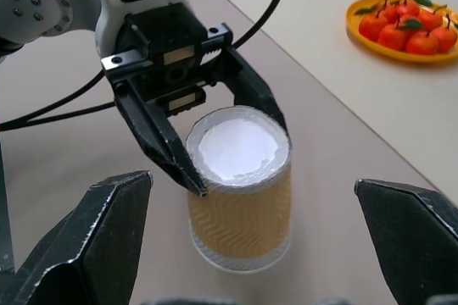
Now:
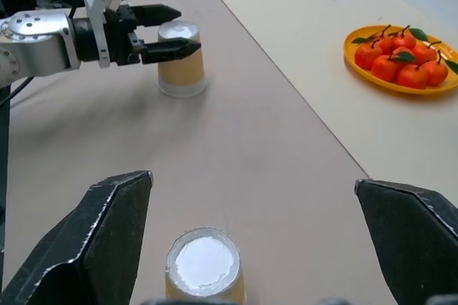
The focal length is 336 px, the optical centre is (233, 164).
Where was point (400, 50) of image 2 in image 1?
[406, 18]
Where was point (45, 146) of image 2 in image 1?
[43, 148]
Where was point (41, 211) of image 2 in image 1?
[50, 220]
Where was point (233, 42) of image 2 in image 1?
[229, 24]
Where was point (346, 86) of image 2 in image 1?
[354, 60]
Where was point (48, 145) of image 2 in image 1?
[47, 147]
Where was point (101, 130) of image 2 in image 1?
[102, 126]
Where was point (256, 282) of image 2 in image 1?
[299, 273]
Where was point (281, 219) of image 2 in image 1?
[313, 203]
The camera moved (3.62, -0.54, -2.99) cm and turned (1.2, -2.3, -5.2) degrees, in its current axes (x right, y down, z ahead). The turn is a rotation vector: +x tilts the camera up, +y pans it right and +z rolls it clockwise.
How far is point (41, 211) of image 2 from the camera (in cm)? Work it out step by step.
Same point in image 1: (50, 220)
Lens distortion: small
With the camera's turn undone = (50, 220) rotated by (-1.2, 2.3, 5.2) degrees = (62, 210)
Parallax in x = 62 - 41 = 21 px
Pixels from centre = 62 - 233 = -171 px
Depth = (focal length * move right - pixels from centre * move ahead) / parallax = (336 * 3.62 - (-171) * (-2.99)) / 21 = (1216.32 - 511.29) / 21 = 705.03 / 21 = 33.6 cm
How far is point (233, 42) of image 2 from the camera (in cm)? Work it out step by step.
Same point in image 1: (229, 24)
Lens distortion: small
With the camera's turn undone = (229, 24) rotated by (-1.2, 2.3, 5.2) degrees = (255, 33)
Parallax in x = 255 - 233 = 22 px
Pixels from centre = 255 - 233 = 22 px
Depth = (focal length * move right - pixels from centre * move ahead) / parallax = (336 * 3.62 - 22 * (-2.99)) / 22 = (1216.32 - (-65.78)) / 22 = 1282.1 / 22 = 58.3 cm
